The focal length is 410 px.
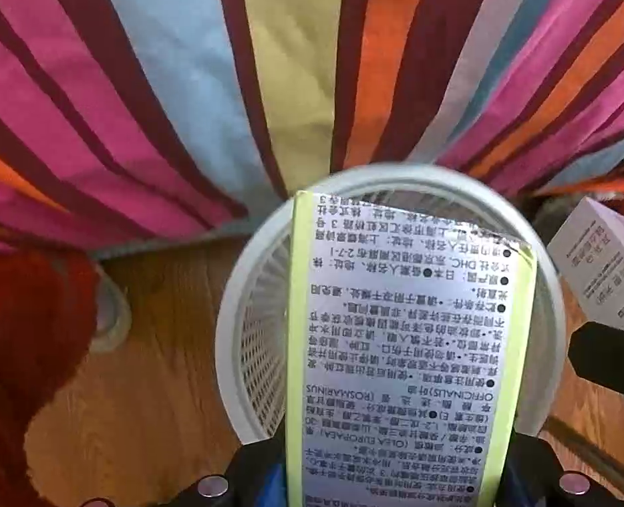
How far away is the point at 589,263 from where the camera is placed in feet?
0.406

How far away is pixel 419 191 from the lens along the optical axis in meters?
0.273

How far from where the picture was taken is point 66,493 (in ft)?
1.413

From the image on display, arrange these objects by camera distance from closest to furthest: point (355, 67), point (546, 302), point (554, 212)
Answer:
1. point (355, 67)
2. point (546, 302)
3. point (554, 212)

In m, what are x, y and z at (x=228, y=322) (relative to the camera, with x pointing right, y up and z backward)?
(-0.052, -0.041, -0.247)

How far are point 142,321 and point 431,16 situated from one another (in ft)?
1.466

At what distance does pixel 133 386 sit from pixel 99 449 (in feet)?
0.356

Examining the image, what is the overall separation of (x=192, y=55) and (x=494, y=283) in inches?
4.62

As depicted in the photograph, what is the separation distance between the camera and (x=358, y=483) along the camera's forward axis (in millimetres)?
76

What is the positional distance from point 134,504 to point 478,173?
55.3 cm

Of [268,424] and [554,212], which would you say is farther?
[554,212]

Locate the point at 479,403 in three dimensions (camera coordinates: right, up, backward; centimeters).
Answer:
(3.1, -2.8, -6.9)

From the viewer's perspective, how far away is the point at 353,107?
171 millimetres

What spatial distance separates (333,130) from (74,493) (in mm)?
567

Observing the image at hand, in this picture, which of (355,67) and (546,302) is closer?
(355,67)

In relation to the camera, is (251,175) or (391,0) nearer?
(391,0)

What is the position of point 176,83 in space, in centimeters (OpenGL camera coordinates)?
(-5.0, 6.2, -13.4)

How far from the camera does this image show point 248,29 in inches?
4.67

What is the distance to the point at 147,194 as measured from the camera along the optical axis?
221 millimetres

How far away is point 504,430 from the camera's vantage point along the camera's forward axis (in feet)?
0.225

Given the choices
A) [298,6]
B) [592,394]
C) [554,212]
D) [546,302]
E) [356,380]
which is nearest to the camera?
[356,380]

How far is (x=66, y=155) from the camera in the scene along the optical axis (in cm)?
15.4

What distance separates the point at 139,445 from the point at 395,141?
0.458 m
